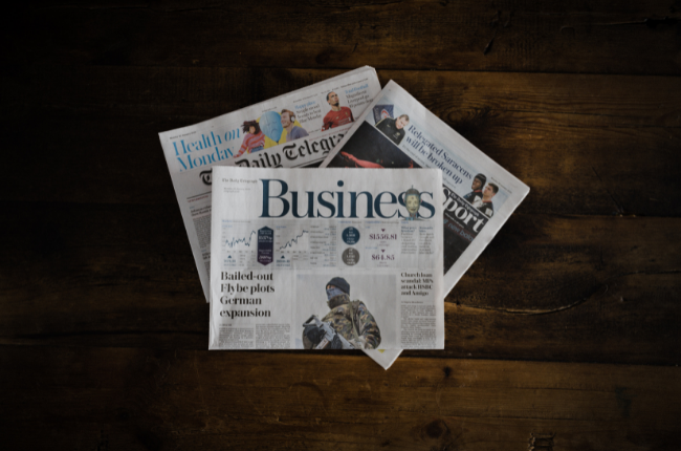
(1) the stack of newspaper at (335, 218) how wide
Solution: 53.0 cm
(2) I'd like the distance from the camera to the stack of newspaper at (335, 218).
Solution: 78.6 cm
